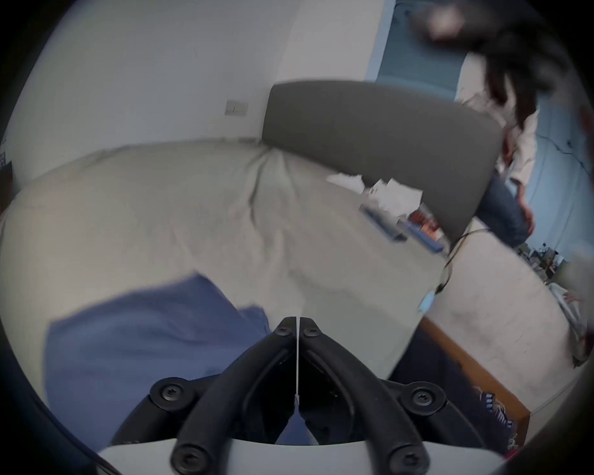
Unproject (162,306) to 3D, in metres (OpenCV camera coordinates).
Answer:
(-0.161, 0.082, 0.170)

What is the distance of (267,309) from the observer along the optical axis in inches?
8.26

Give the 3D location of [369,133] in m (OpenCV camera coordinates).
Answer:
(0.315, -0.455, 0.672)

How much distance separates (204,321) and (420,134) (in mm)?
824

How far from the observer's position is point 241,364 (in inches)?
2.31

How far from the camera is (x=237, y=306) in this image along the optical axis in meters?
0.205

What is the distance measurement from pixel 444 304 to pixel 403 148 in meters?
0.678

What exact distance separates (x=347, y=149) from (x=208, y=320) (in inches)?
33.93

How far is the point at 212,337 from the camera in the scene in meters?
0.160

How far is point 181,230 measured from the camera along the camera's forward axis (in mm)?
305

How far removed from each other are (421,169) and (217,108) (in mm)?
1324

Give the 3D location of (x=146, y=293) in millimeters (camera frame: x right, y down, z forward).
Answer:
(-194, 72, 177)

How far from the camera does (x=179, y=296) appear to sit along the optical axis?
19.0 centimetres

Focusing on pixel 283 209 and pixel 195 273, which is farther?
pixel 283 209

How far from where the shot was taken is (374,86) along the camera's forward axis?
571mm

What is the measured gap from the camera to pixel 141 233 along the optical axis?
266 mm

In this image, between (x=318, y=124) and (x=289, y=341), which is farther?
(x=318, y=124)

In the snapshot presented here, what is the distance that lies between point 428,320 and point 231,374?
0.926 metres

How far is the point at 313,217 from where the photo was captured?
444 mm

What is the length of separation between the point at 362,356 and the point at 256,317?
13.1cm

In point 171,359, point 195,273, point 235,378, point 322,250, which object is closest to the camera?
point 235,378

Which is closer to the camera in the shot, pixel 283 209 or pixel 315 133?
pixel 283 209

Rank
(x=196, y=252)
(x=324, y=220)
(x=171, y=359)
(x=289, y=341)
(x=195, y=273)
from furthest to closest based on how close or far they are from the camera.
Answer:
(x=324, y=220) → (x=196, y=252) → (x=195, y=273) → (x=171, y=359) → (x=289, y=341)
